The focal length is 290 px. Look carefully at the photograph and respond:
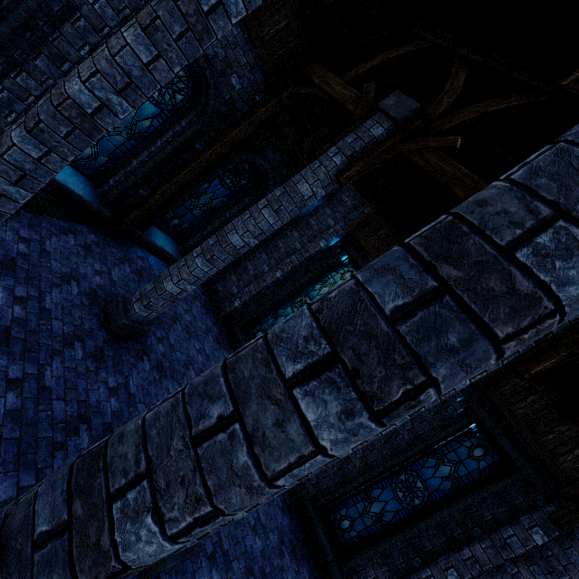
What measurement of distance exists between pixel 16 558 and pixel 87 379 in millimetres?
4475

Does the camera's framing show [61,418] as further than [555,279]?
Yes

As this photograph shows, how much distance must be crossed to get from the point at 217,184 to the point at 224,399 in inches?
359

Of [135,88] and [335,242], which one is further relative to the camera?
[335,242]

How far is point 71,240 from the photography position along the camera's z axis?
6.65m

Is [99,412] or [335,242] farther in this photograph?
[335,242]

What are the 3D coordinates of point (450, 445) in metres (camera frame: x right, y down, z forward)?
(4.10, 3.96, 7.34)

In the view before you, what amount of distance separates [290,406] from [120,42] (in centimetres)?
389

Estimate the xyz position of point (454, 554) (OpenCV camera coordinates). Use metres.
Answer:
(3.57, 5.72, 6.26)

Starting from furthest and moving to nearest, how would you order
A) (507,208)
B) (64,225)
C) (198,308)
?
(198,308) > (64,225) > (507,208)

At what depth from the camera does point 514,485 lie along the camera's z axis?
21.2ft

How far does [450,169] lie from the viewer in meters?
4.59

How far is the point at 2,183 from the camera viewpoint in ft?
10.8

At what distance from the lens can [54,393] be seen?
433cm

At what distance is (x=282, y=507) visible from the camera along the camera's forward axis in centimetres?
758

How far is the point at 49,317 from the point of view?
16.4ft

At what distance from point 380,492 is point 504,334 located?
865 centimetres

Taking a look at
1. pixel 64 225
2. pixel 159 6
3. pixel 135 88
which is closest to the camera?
pixel 159 6

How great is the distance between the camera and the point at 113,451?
116cm

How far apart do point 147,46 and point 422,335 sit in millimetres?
3848

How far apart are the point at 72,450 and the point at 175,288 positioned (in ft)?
9.82

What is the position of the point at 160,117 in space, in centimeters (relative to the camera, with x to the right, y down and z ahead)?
(-316, -422, 709)

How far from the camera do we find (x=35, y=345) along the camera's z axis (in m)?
4.52
